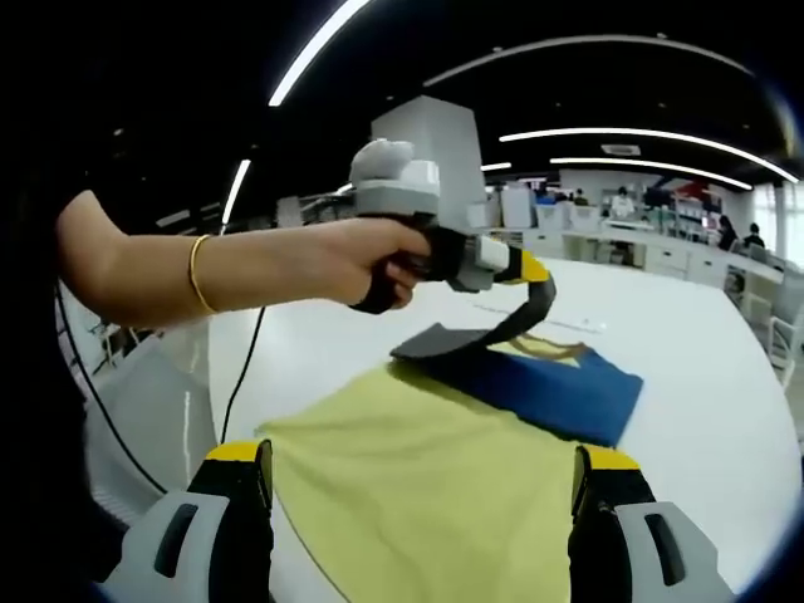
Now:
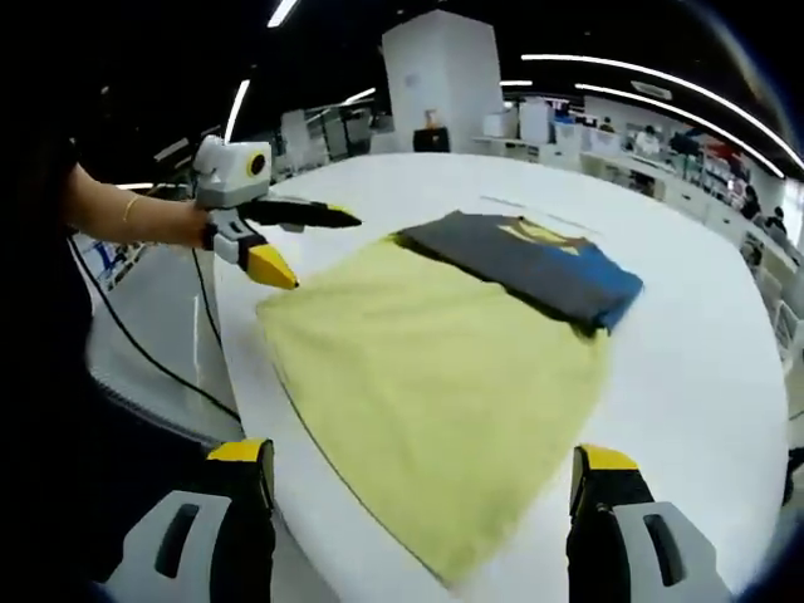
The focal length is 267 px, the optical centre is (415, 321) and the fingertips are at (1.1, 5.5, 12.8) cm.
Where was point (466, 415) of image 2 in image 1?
[478, 557]
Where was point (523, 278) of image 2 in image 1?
[526, 400]
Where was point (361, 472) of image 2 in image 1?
out of view
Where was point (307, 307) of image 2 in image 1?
[307, 441]
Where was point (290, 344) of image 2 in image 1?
[295, 479]
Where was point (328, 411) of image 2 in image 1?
[342, 557]
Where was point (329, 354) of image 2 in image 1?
[336, 497]
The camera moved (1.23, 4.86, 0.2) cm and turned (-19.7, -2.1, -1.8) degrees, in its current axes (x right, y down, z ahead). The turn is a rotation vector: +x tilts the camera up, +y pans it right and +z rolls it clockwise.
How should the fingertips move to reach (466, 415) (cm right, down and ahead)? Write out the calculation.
Same point in image 1: (478, 557)
Lens distortion: too large to triangulate
Estimated depth ≈ 17.4 cm
Right of the camera ≈ 3.5 cm
Down from the camera ≈ 6.5 cm
From the fingertips = (right, down, depth) - fingertips = (3.5, 6.5, 17.4) - (1.1, 5.5, 12.8) = (2.4, 1.0, 4.6) cm
Between the fingers? no
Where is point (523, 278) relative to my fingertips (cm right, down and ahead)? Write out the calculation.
Same point in image 1: (526, 400)
Lens distortion: too large to triangulate
Estimated depth ≈ 27.7 cm
Right of the camera ≈ 11.9 cm
Down from the camera ≈ -4.8 cm
From the fingertips = (right, down, depth) - fingertips = (11.9, -4.8, 27.7) - (1.1, 5.5, 12.8) = (10.8, -10.3, 14.9) cm
Between the fingers? no
